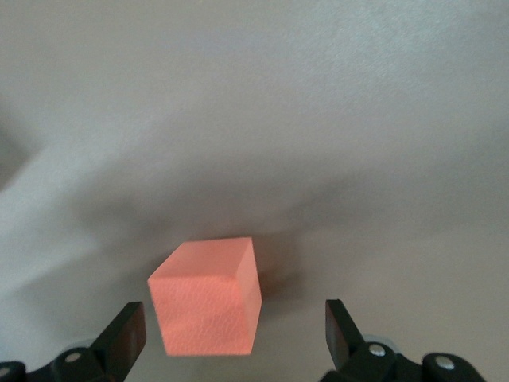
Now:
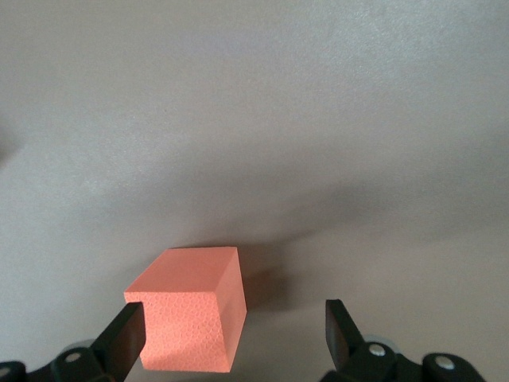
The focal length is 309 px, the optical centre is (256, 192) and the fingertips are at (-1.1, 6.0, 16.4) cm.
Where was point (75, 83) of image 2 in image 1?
[94, 86]
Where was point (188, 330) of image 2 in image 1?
[209, 314]
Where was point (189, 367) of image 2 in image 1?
[211, 351]
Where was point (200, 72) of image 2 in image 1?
[213, 72]
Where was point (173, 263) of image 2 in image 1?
[193, 253]
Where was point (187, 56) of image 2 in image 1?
[201, 57]
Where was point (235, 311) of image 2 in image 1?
[252, 297]
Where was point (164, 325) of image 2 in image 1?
[187, 309]
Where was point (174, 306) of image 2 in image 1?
[196, 291]
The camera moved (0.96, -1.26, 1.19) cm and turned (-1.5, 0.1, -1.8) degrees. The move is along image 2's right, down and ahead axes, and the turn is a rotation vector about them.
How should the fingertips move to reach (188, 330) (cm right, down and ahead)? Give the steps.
Same point in image 1: (209, 314)
Lens distortion: small
Corrected for the turn = (209, 314) rotated by (1.5, -0.1, 1.8) degrees = (205, 303)
Disparity in y = 303 − 330 = -27 px
Pixels from centre = 303 − 192 = 111 px
Depth = (focal length × move down − pixels from centre × move ahead) ÷ disparity = (309 × (-1.26) − 111 × 1.19) ÷ (-27) = (-389.34 − 132.09) ÷ (-27) = -521.43 ÷ (-27) = 19.3 cm
Right of the camera = (x − centre x) × depth ÷ focal length = (188 − 256) × 19.3 ÷ 309 = -4.2 cm
Down from the camera = (y − centre y) × depth ÷ focal length = (330 − 192) × 19.3 ÷ 309 = 8.6 cm
Offset = (right, down, depth) − fingertips = (-4.2, 8.6, 19.3) − (-1.1, 6.0, 16.4) = (-3.1, 2.6, 2.9) cm
Between the fingers? no
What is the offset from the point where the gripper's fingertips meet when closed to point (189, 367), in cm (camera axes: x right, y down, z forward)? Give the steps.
Same point in image 1: (211, 351)
Lens distortion: small
Corrected for the turn = (211, 351) rotated by (1.5, -0.1, 1.8) degrees = (206, 339)
Disparity in y = 339 − 367 = -28 px
Pixels from centre = 339 − 192 = 147 px
Depth = (focal length × move down − pixels from centre × move ahead) ÷ disparity = (309 × (-1.26) − 147 × 1.19) ÷ (-28) = (-389.34 − 174.93) ÷ (-28) = -564.27 ÷ (-28) = 20.2 cm
Right of the camera = (x − centre x) × depth ÷ focal length = (189 − 256) × 20.2 ÷ 309 = -4.4 cm
Down from the camera = (y − centre y) × depth ÷ focal length = (367 − 192) × 20.2 ÷ 309 = 11.4 cm
Offset = (right, down, depth) − fingertips = (-4.4, 11.4, 20.2) − (-1.1, 6.0, 16.4) = (-3.3, 5.4, 3.8) cm
Between the fingers? no
